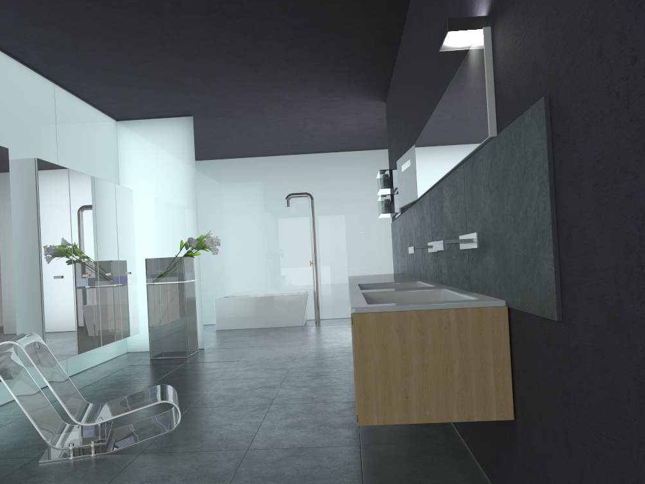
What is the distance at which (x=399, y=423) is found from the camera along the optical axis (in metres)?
2.69

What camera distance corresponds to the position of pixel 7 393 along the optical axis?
599 cm

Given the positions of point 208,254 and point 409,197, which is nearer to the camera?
point 409,197

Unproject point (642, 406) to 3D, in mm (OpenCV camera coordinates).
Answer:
(836, 430, 1496)

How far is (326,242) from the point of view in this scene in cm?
1302

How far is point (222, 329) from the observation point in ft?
38.9

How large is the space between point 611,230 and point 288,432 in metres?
3.36

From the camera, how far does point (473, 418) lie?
267 centimetres

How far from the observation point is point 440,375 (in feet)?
8.81

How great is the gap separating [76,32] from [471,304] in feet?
16.9

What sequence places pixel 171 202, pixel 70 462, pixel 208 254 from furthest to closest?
1. pixel 208 254
2. pixel 171 202
3. pixel 70 462

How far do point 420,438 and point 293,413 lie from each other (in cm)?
130

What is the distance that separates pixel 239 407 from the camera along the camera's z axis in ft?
17.3

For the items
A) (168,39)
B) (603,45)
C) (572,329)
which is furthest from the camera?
(168,39)

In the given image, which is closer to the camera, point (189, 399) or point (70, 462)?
point (70, 462)

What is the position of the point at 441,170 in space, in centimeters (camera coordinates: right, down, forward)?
(85, -51, 414)

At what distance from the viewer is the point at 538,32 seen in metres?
2.14

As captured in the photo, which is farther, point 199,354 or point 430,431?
point 199,354

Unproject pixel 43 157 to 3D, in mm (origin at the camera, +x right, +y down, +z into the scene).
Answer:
(-3410, -1029, 7024)

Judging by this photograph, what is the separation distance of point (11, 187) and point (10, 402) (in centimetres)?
227

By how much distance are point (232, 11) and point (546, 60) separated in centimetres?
424

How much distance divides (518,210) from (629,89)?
3.16 feet

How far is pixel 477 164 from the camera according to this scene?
311cm
